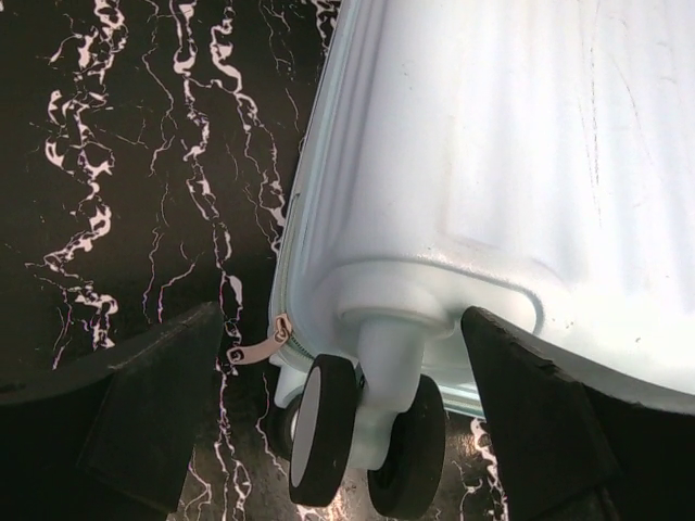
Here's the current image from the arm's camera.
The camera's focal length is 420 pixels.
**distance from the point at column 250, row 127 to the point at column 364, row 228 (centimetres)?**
31.6 cm

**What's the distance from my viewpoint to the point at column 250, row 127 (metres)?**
0.422 m

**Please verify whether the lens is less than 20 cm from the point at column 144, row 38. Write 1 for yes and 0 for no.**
0

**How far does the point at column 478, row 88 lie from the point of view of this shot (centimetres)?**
17.5 cm

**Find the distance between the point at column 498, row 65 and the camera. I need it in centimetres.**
18.2 cm

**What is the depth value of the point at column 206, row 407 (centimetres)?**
32.9 cm

